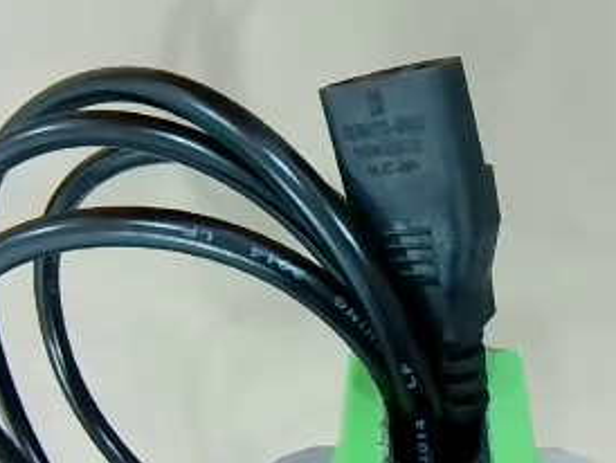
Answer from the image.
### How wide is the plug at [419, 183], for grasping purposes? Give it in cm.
I'd estimate 1.8 cm.

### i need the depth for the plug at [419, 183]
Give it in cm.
The plug at [419, 183] sits about 11.7 cm away.

